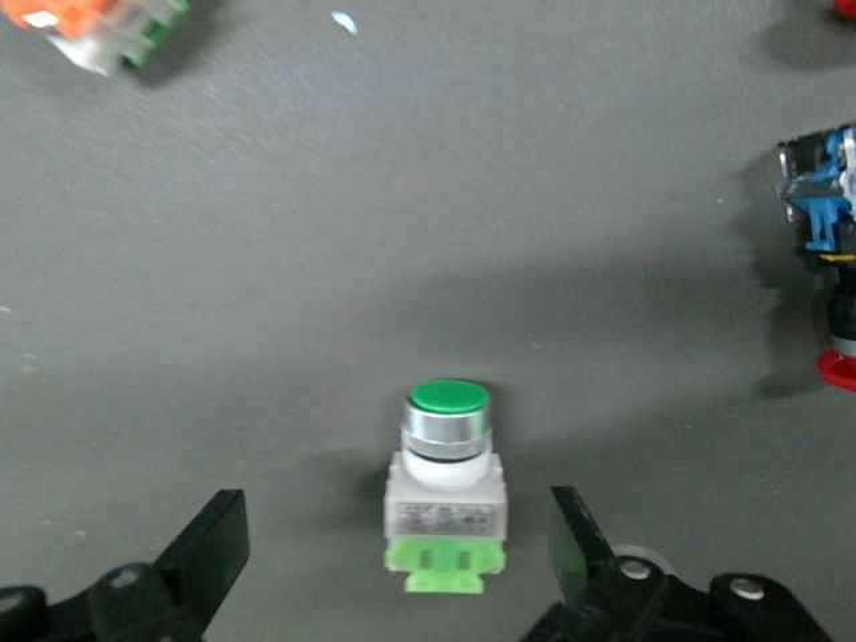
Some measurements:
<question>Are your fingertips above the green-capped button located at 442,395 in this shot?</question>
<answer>No.</answer>
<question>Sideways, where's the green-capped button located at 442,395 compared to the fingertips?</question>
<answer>About 1.3 centimetres to the right.</answer>
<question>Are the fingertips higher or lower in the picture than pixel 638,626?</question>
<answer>The fingertips are higher in the picture.</answer>
